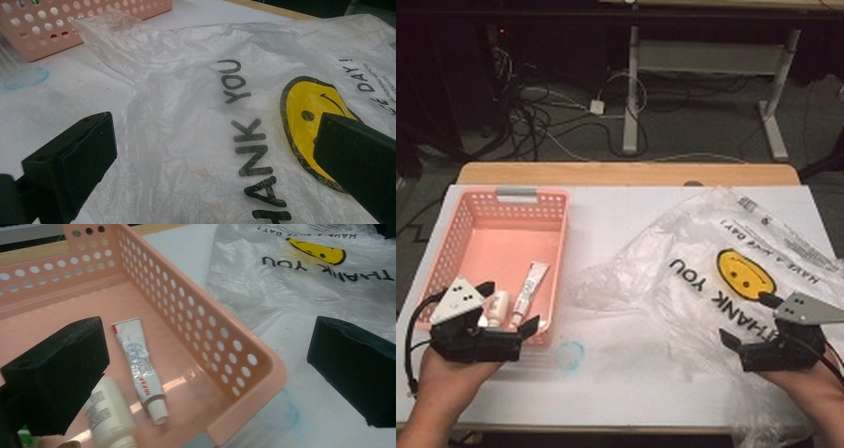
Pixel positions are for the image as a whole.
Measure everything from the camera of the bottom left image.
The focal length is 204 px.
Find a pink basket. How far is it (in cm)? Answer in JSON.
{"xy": [219, 345], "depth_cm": 17.0}
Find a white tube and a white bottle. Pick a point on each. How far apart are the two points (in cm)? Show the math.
White tube: at (140, 368), depth ≈ 19.1 cm
White bottle: at (109, 415), depth ≈ 14.9 cm
Offset across the image ≈ 3.1 cm
Depth offset = 19.1 - 14.9 = 4.2 cm
Straight-line distance = √(offset across the image² + depth offset²) = √(3.1² + 4.2²) = 5.2 cm
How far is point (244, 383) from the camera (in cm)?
16.3
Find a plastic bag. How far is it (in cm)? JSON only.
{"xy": [322, 275], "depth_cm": 34.4}
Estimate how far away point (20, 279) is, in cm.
24.4
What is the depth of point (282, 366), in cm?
12.4
